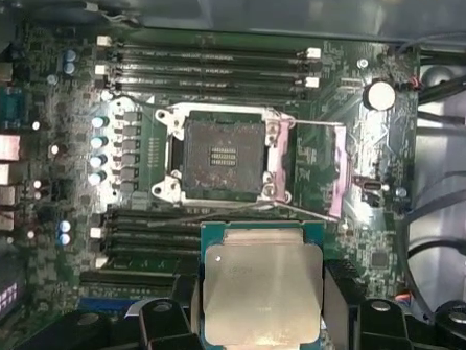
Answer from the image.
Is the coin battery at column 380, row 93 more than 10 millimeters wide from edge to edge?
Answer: yes
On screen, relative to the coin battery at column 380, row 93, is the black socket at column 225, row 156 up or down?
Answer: down
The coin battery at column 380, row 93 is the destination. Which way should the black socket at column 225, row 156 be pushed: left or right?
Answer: right
